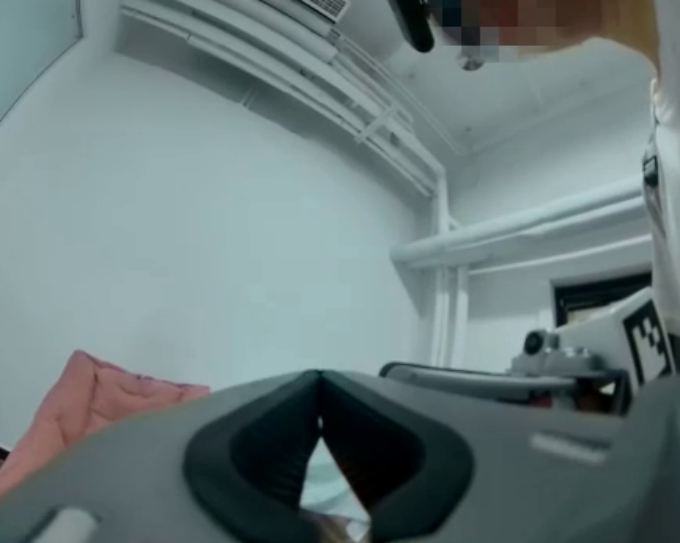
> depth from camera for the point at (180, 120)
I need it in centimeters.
119.0 centimeters.
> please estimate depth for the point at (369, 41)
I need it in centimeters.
148.5 centimeters.
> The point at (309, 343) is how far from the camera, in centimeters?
159.5 centimeters.
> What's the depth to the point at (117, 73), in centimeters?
88.7 centimeters.
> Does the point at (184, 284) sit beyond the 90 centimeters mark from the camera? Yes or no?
Yes.
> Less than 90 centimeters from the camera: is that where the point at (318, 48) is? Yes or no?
No.
